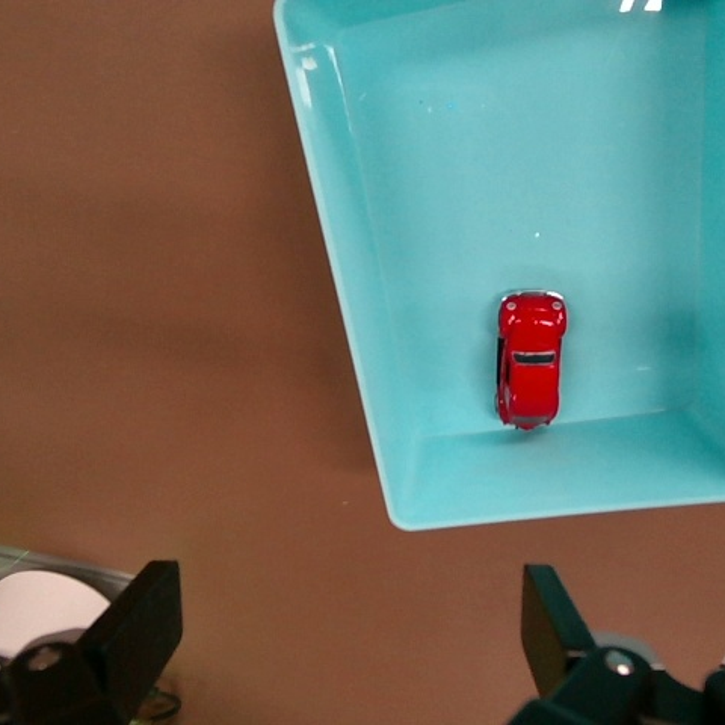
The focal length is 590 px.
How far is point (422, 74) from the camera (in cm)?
36.4
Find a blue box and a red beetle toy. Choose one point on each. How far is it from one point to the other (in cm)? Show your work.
Blue box: at (600, 151), depth ≈ 37.3 cm
Red beetle toy: at (530, 316), depth ≈ 39.6 cm
Gap across the image ≈ 11.1 cm
Depth gap = 39.6 - 37.3 = 2.3 cm
Total distance = √(gap across the image² + depth gap²) = √(11.1² + 2.3²) = 11.3 cm
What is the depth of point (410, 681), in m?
0.60
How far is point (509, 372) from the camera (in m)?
0.41
